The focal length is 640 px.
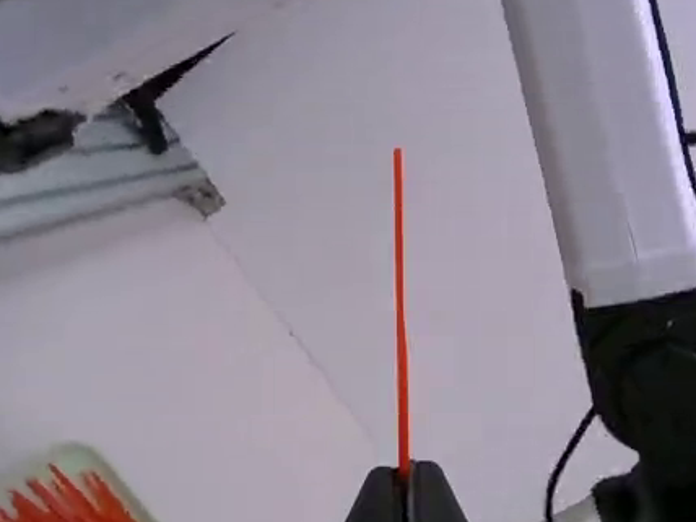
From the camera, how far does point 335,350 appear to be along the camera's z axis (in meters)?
0.873

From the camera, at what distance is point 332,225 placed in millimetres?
834

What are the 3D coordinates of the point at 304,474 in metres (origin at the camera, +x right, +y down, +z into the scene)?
(-0.047, 0.236, 0.711)

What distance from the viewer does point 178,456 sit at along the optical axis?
1.876 feet

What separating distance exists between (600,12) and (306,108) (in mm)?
601

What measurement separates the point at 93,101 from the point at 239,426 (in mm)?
405

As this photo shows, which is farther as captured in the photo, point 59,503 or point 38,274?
point 38,274

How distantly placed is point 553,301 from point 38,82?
2.121 feet

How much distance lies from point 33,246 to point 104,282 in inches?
2.88

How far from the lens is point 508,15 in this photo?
25.3 centimetres

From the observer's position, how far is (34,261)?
573 millimetres

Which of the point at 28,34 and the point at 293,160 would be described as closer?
the point at 28,34

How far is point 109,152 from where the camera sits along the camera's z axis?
2.305ft

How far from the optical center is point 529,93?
9.93 inches

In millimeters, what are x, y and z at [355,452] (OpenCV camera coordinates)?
(11, 250, 830)

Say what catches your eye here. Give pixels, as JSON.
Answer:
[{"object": "thin red strap", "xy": [399, 309]}]

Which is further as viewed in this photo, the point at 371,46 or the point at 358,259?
the point at 358,259

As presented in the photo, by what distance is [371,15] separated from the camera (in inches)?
30.12
